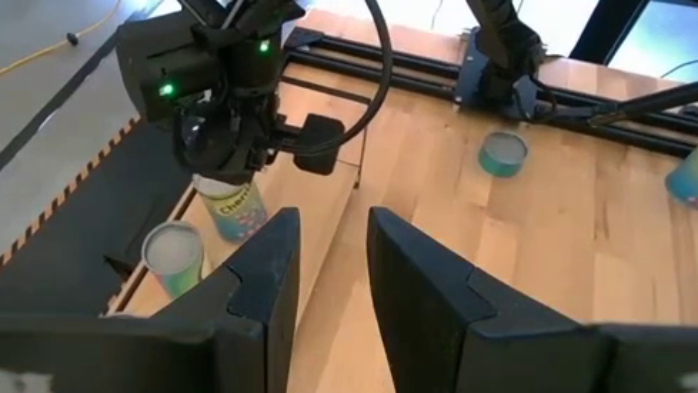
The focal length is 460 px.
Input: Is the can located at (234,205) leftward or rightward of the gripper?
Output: Looks like left.
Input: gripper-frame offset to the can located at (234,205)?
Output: Move the gripper 75 mm to the left, 197 mm down and 394 mm forward.
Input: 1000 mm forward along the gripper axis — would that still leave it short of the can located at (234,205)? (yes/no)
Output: No
